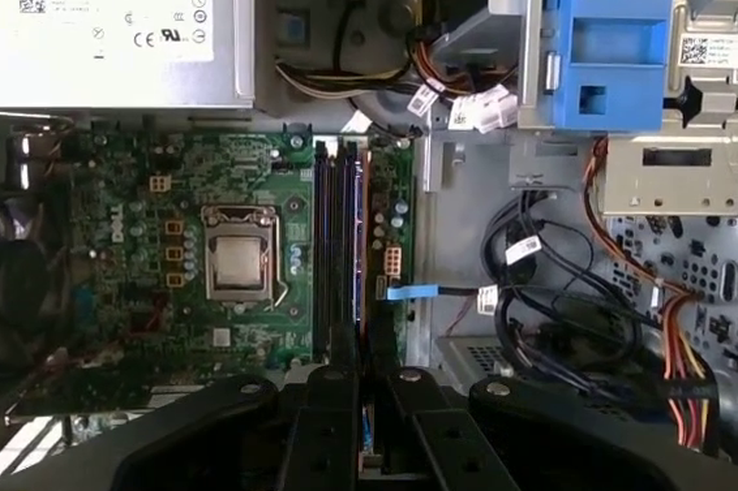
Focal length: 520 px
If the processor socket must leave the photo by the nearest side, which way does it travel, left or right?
left
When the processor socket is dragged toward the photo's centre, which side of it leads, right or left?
right
